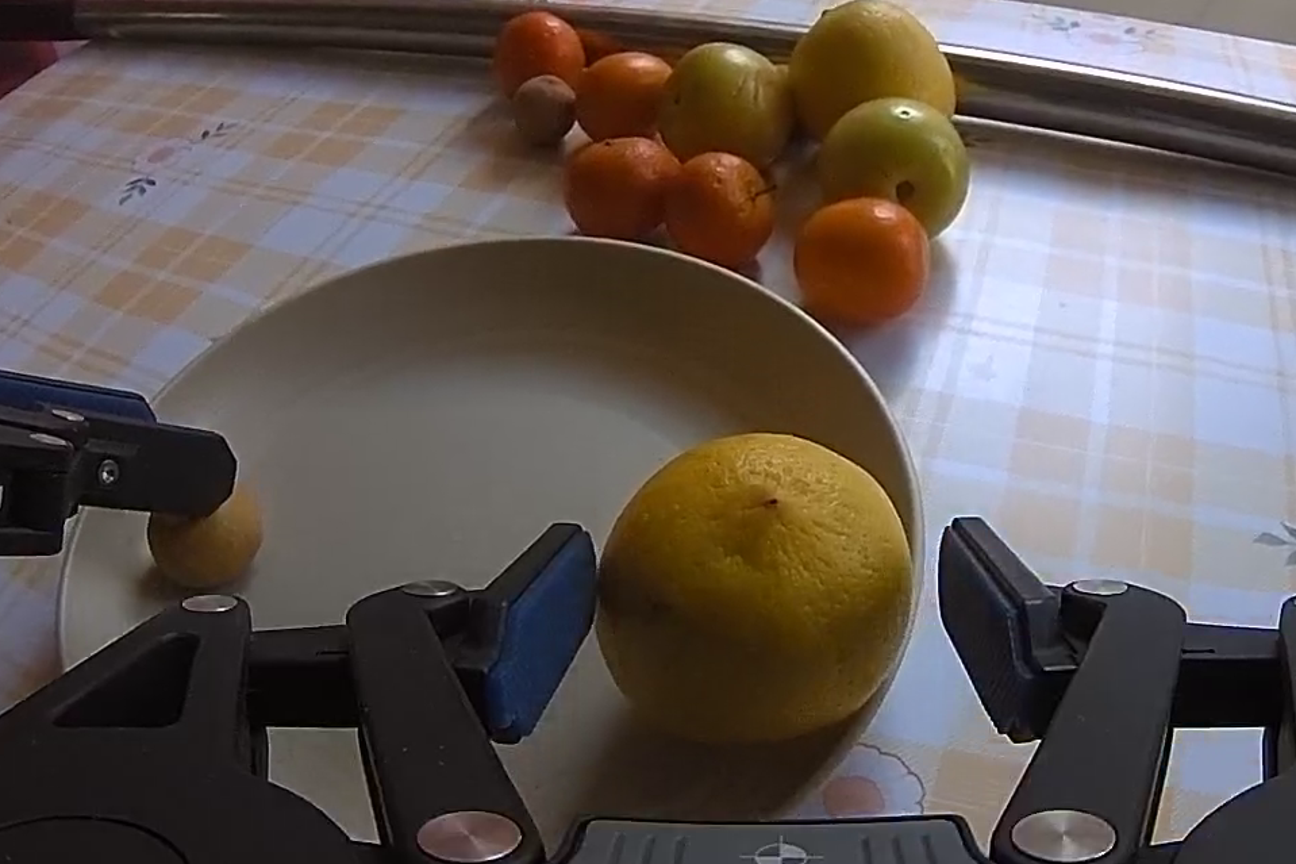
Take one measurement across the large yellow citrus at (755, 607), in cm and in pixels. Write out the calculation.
True span ≈ 4.3 cm
Edges: (755, 434), (755, 741)
Span in pixels = 741 - 434 = 307 px
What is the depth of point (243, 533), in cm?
20.9
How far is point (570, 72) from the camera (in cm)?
38.9
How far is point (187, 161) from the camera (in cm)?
38.2
